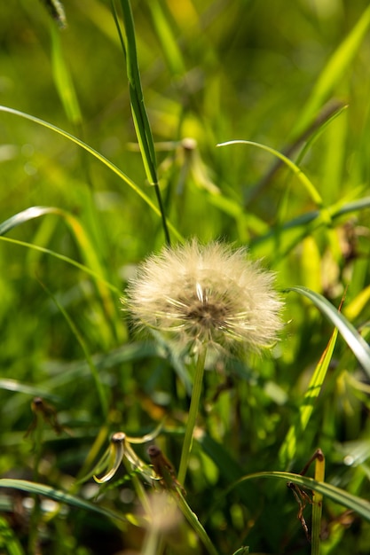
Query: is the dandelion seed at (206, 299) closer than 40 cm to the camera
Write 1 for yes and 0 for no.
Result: 1
